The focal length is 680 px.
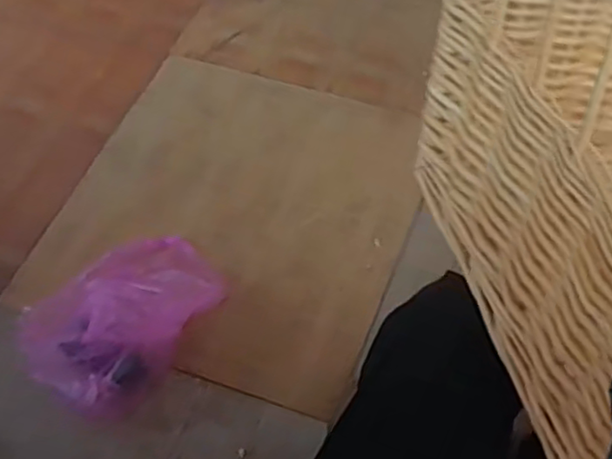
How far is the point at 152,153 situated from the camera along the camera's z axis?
1.383 metres

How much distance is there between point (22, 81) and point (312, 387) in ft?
3.090

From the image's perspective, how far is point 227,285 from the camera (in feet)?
3.742

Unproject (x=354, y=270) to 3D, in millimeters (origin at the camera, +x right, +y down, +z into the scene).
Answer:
(85, 70, 1149)

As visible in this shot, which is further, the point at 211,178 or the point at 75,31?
the point at 75,31

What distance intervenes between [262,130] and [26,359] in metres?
0.588

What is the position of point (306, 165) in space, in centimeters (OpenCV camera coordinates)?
(0.6, -12.5, 138.5)

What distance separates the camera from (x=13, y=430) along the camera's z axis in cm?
101.7

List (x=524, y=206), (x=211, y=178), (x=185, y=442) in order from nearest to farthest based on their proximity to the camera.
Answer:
(x=524, y=206) → (x=185, y=442) → (x=211, y=178)

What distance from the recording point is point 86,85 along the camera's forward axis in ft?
5.141

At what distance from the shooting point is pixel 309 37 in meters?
1.460

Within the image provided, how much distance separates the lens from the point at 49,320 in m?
1.131

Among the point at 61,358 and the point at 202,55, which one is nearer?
the point at 61,358

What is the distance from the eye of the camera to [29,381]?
1061 millimetres

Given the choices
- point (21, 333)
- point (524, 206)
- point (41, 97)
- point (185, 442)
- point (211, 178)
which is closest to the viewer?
point (524, 206)

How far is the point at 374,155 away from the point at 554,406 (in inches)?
38.76

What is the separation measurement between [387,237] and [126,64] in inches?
30.39

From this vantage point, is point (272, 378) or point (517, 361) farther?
point (272, 378)

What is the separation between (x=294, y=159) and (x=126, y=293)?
0.456m

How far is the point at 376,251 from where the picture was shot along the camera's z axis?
1161 millimetres

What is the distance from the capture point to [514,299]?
0.477 meters

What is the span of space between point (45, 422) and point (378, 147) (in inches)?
30.71

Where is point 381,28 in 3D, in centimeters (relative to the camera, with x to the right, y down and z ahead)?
(16.2, -41.6, 144.6)
